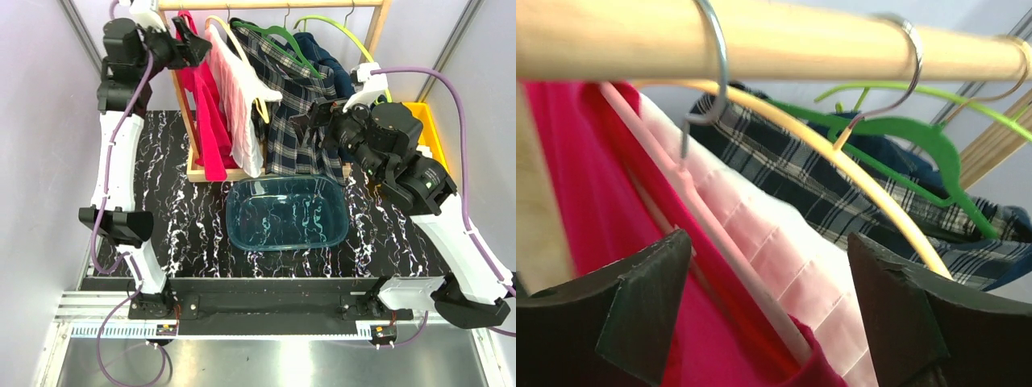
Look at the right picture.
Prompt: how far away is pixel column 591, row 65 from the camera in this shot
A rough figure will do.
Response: 8 centimetres.

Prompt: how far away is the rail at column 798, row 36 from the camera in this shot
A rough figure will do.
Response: 12 centimetres.

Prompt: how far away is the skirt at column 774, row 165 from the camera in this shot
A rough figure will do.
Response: 34 centimetres.

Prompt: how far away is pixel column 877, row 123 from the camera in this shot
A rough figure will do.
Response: 30 centimetres.

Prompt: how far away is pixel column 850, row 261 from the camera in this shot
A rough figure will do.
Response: 15 centimetres.

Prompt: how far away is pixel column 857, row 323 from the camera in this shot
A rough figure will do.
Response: 27 centimetres.

